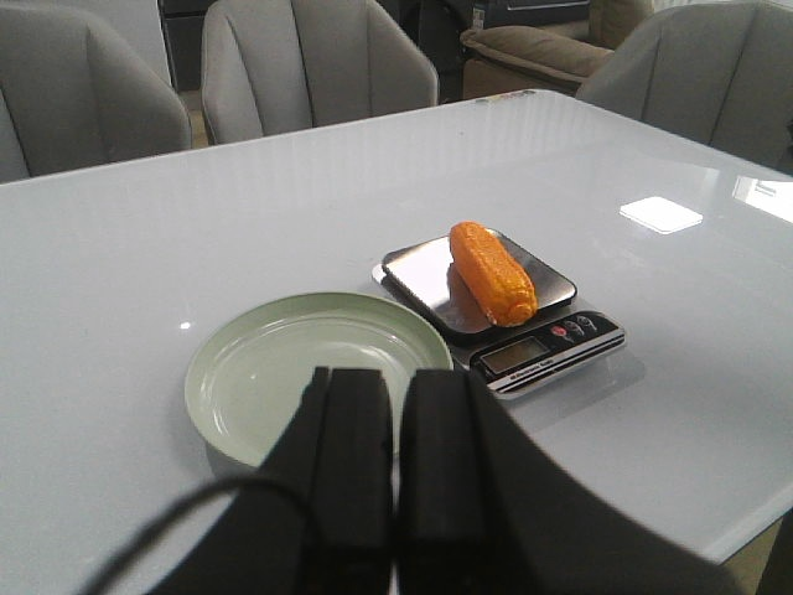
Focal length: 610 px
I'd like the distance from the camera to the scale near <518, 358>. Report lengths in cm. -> That's 47.5 cm.
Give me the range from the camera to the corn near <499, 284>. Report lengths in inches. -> The depth is 18.5 in.
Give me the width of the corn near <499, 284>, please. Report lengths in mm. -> Something like 43 mm.
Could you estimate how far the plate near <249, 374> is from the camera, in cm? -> Roughly 47.8 cm from the viewpoint.
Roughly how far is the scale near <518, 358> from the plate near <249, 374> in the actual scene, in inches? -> About 8.3 in.
